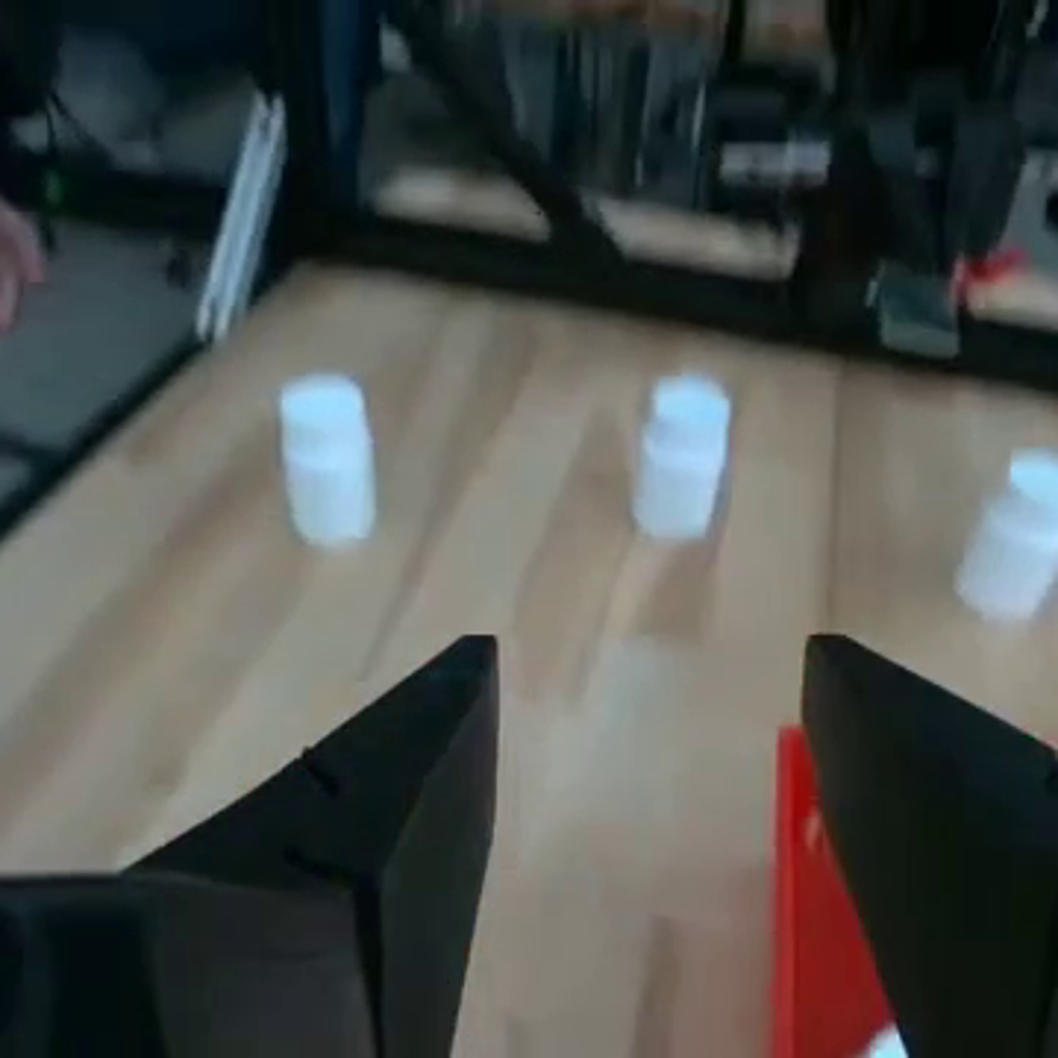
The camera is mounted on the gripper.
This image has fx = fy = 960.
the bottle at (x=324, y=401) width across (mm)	37
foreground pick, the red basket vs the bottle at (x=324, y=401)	red basket
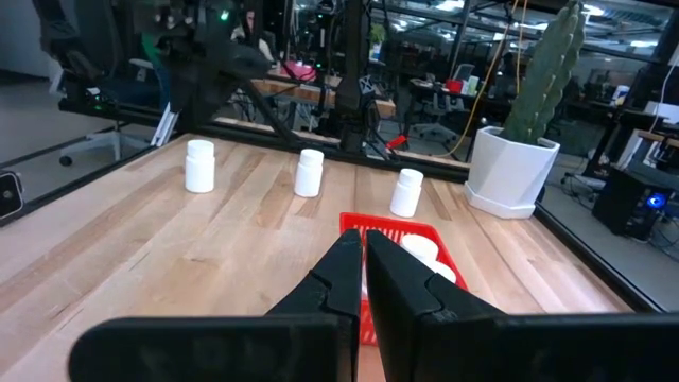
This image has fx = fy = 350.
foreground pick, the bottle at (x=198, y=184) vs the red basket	red basket
